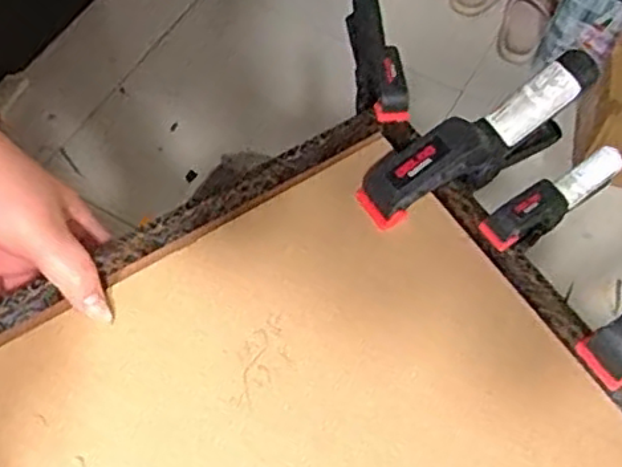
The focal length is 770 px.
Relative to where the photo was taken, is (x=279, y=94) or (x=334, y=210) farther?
(x=279, y=94)

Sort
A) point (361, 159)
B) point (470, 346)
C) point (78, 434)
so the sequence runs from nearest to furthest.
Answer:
point (78, 434) → point (470, 346) → point (361, 159)

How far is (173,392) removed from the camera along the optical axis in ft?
1.351

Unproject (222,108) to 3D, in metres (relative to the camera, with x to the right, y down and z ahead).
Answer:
(-0.182, -0.257, 1.569)

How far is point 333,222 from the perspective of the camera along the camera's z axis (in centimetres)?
46.9

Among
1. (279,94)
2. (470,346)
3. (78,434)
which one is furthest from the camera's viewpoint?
(279,94)

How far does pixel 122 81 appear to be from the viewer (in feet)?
5.069

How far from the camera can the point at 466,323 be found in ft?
1.458

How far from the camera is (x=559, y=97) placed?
471 millimetres

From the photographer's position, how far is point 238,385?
0.415 m

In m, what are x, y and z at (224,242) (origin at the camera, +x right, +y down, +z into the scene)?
(-0.051, 0.005, 0.453)

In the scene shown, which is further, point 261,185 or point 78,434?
point 261,185

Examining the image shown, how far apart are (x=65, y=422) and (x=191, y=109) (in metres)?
1.207

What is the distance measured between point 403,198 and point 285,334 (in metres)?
0.106

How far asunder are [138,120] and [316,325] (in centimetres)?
118.7

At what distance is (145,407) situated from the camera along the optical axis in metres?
0.406

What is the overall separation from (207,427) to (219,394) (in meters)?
0.019

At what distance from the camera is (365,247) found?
46.4 cm

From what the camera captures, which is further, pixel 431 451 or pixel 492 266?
pixel 492 266

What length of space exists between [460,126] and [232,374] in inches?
7.79

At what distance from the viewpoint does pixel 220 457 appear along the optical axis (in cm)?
39.7

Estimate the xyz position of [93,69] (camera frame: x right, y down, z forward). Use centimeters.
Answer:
(-44.8, -33.8, 157.4)

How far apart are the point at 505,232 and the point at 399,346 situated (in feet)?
0.289
